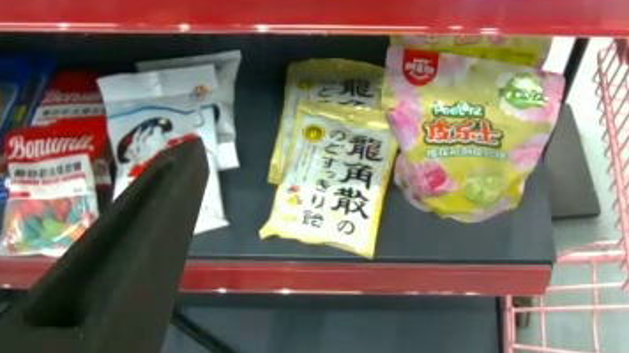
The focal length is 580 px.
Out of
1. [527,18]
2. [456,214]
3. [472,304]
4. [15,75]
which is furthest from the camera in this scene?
[472,304]

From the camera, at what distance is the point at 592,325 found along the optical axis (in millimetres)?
1000

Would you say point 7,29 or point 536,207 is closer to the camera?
point 7,29

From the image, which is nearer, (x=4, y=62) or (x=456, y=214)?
(x=456, y=214)

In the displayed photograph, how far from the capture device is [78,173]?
0.708 meters

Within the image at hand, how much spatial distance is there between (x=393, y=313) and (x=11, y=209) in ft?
2.013

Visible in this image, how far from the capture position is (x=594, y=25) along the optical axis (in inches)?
11.81

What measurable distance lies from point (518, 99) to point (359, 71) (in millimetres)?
283

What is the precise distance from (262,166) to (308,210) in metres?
0.097

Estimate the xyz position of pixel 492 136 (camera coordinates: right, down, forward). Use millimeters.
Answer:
(176, -39, 563)

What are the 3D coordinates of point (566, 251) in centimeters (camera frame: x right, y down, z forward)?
(49.9, 15.1, 110.5)

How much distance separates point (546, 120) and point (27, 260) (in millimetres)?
597

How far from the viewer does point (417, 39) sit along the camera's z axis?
0.556 meters

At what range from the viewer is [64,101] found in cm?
78.5

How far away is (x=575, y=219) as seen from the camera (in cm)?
115.9

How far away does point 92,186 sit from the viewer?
707 mm

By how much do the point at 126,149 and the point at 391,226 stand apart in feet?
1.069

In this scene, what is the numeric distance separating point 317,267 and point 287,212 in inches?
2.83

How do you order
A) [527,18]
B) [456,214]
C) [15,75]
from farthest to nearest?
[15,75] > [456,214] > [527,18]

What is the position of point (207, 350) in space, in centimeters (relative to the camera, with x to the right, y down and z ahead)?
(-18.4, 30.4, 102.9)

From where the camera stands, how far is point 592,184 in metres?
1.181

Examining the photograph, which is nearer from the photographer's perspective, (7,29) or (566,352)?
(7,29)

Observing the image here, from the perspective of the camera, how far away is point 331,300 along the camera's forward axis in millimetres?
1043
